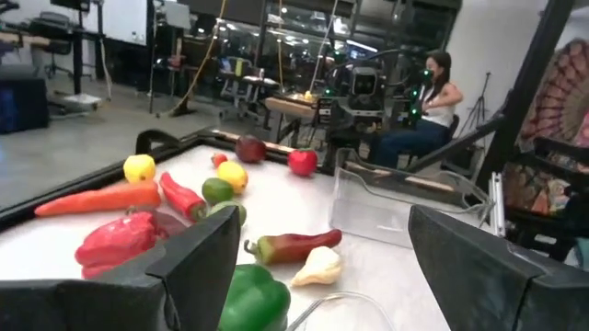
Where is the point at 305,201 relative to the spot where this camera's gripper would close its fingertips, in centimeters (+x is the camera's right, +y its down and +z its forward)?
(0.5, 4.8, 48.6)

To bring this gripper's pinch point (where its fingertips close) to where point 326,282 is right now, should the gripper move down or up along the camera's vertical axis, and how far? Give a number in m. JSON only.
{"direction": "down", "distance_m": 0.121}

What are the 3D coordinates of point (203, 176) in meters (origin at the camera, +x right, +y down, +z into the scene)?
(-0.191, 0.018, 0.609)

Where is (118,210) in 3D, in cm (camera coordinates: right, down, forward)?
(-26.4, 6.1, 43.5)

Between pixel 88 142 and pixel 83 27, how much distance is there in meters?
1.62

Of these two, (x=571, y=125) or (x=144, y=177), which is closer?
(x=144, y=177)

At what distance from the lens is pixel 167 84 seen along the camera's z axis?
4.66 m

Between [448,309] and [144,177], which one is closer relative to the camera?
[448,309]

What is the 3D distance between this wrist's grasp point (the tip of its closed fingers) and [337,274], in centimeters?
27.8

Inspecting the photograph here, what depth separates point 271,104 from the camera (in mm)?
2100

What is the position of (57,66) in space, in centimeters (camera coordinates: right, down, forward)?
(-351.5, -149.2, 431.6)

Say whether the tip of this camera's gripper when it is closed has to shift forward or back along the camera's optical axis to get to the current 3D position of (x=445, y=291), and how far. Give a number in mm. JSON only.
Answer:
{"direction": "back", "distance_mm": 25}

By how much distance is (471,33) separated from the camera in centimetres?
451.2

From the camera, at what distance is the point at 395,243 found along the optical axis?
19.71 inches

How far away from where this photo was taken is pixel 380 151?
2612 millimetres

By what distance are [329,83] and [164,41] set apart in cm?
455.8

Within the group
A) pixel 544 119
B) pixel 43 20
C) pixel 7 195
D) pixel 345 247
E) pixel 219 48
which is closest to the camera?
pixel 345 247

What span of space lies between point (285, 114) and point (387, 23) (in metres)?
3.26

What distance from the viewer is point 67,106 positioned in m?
3.46

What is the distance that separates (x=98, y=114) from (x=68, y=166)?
177.2cm

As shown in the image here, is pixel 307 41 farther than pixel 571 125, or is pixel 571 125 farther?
pixel 307 41

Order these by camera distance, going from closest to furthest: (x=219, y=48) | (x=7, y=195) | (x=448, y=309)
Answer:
1. (x=448, y=309)
2. (x=7, y=195)
3. (x=219, y=48)

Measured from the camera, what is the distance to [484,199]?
0.50 m

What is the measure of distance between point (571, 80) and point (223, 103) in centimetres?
423.2

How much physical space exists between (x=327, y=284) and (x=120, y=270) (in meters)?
0.35

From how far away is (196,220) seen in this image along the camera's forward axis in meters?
0.44

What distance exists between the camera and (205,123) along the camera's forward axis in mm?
4482
